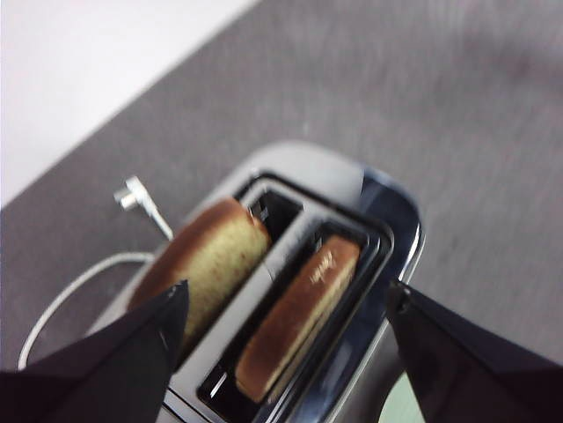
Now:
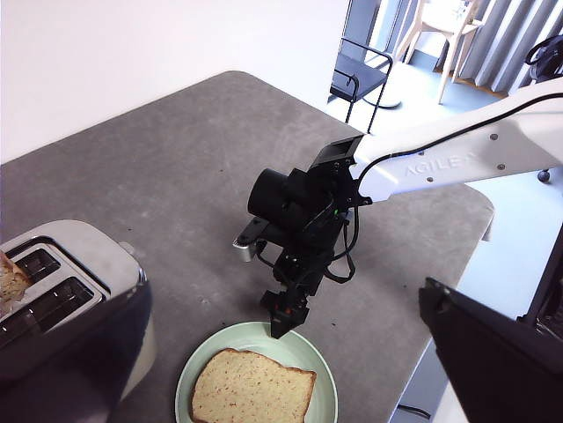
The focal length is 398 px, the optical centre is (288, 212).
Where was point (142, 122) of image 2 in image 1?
[266, 19]
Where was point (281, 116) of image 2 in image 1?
out of view
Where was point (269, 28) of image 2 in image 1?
out of view
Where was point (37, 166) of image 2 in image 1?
[175, 97]
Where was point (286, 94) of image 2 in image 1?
out of view
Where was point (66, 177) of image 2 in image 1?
[210, 103]
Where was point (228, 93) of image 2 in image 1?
out of view
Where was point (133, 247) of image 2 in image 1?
hidden
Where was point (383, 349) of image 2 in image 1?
out of view
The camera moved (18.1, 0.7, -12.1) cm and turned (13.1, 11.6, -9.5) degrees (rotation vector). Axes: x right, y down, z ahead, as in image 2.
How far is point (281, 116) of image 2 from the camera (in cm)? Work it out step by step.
In image 1: out of view, so can't triangulate
Depth: about 103.2 cm
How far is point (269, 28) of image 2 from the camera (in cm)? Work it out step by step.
In image 1: out of view, so can't triangulate
Depth: about 122.8 cm
